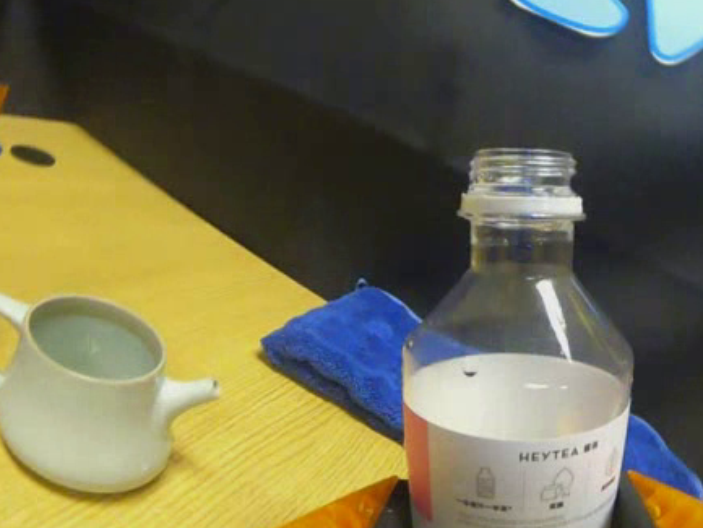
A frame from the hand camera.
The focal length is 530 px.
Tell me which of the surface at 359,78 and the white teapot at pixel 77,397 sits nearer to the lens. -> The white teapot at pixel 77,397
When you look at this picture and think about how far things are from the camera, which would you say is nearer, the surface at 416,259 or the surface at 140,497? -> The surface at 140,497
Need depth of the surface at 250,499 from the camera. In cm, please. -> 22.3 cm
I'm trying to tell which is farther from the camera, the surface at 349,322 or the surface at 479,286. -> The surface at 349,322
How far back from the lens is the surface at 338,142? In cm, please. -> 44.9 cm
